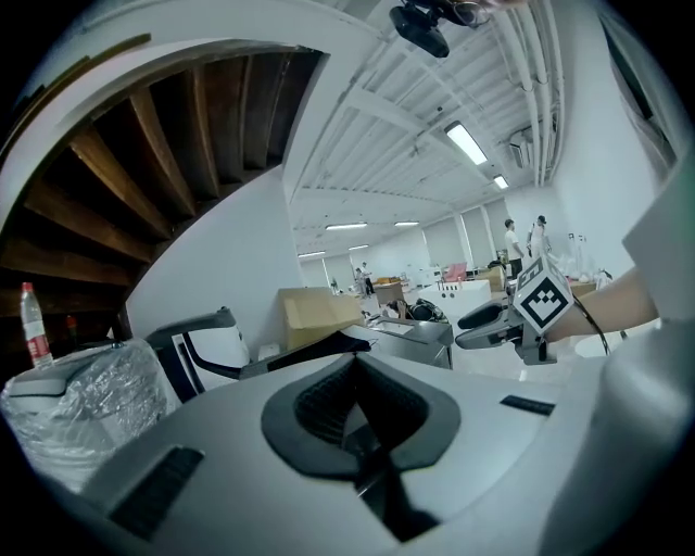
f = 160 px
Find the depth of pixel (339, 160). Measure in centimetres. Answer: 183.1 centimetres
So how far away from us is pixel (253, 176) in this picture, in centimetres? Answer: 132.1 centimetres
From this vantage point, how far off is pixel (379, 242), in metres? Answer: 5.400 metres
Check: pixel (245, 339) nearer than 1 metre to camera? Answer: no
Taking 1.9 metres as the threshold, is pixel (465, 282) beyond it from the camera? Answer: yes
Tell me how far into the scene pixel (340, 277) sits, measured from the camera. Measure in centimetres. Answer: 549.5 centimetres
